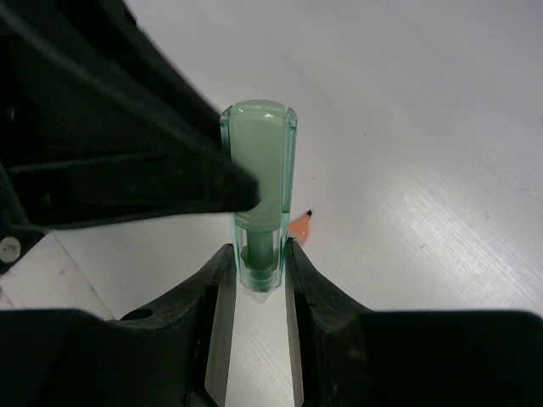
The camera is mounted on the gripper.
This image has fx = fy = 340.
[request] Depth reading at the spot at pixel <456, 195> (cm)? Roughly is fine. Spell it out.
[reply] thirty-two centimetres
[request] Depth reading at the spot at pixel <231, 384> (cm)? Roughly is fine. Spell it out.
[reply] thirty-three centimetres
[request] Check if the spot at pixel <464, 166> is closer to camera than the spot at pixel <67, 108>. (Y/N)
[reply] N
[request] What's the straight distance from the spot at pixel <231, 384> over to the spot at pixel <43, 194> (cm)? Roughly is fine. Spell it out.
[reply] twenty-eight centimetres
